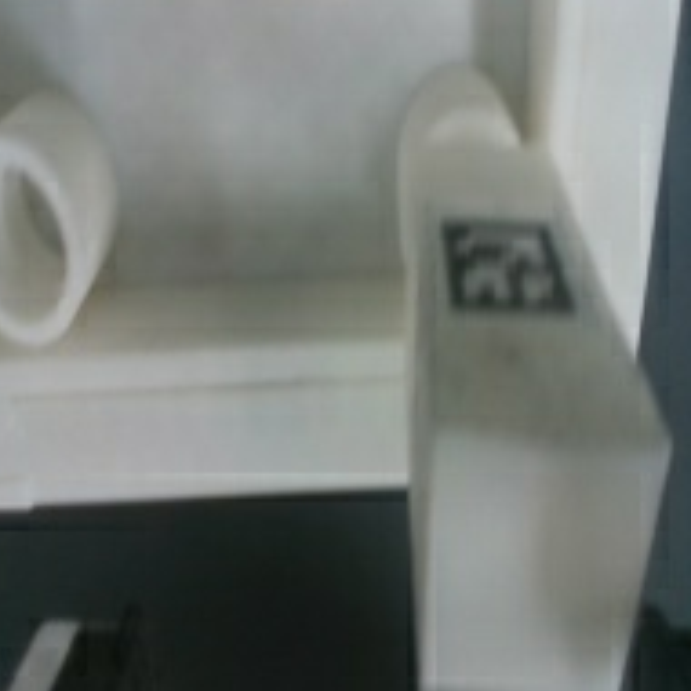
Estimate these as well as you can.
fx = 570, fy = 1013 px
Along the optical axis, pixel 409,641 is offset behind pixel 154,365 by 6 centimeters.
Comparing pixel 325,627 with pixel 56,343, the nearer to the camera is pixel 56,343.
In camera coordinates, pixel 332,394 has a depth of 16 centimeters.
The distance from the camera to pixel 60,9 is 16 centimeters.
The camera sees pixel 369,143 at a depth of 16 centimeters.
The real-world distance between pixel 60,9 and pixel 56,343 is approximately 5 centimeters.
